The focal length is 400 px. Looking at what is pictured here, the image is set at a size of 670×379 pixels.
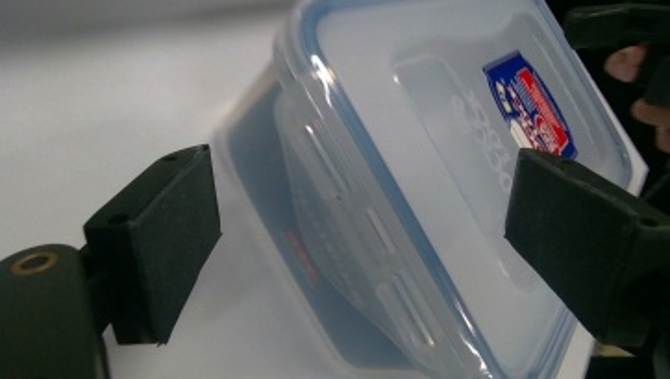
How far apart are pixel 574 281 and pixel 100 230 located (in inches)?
3.65

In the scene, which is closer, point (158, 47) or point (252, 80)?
point (158, 47)

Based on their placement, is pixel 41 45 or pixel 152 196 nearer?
pixel 152 196

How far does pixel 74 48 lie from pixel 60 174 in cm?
4.4

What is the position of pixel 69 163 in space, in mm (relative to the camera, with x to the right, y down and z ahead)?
(-78, -8, 118)

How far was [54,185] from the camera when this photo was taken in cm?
11.3

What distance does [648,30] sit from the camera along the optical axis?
0.234 meters

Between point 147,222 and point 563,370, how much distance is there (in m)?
0.262

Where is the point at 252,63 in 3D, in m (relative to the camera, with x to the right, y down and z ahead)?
(-0.035, -0.054, 0.172)

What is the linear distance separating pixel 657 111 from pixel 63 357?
317 mm

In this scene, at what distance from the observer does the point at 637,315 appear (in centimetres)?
7.6

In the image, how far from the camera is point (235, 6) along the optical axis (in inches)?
6.98

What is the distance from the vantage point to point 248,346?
13.2 centimetres

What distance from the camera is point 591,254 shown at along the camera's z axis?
0.262ft

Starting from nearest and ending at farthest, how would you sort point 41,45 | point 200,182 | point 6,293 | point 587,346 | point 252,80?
point 6,293
point 200,182
point 41,45
point 252,80
point 587,346

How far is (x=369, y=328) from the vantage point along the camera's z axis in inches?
6.36

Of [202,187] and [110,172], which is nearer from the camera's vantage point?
[202,187]

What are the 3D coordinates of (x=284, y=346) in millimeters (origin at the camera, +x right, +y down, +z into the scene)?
(-18, 54, 140)

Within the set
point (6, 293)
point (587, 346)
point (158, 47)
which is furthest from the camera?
point (587, 346)

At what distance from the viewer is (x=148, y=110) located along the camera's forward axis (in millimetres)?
138

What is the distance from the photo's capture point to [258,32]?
0.592ft

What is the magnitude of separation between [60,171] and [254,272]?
2.64 inches

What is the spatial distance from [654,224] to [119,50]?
157mm
